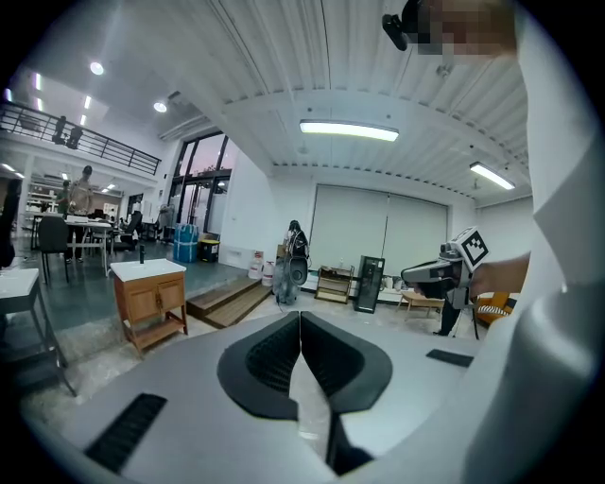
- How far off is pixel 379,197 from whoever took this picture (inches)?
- It's roughly 125.7 in from the lens.
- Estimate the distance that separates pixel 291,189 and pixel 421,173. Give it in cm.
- Roughly 305.5 cm.
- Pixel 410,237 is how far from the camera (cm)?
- It's 302.8 cm away.
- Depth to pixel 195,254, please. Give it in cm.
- Roughly 310.3 cm.
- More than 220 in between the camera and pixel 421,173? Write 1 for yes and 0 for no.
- 0
